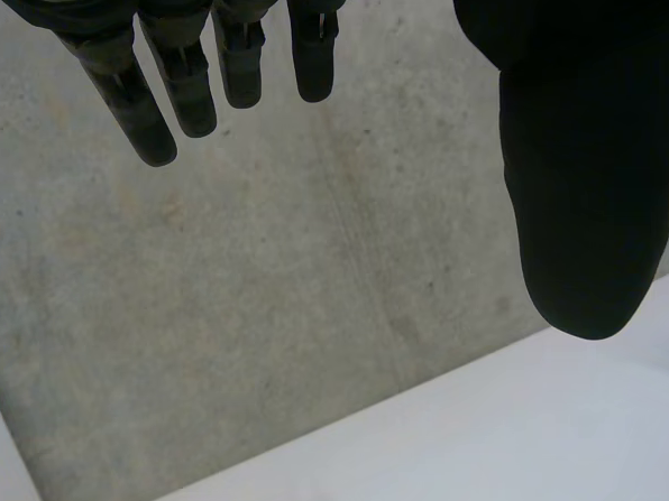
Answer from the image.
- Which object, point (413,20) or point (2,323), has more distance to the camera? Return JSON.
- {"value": "point (413,20)"}
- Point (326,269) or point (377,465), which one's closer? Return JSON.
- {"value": "point (377,465)"}
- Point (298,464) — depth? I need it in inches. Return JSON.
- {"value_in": 25.1}
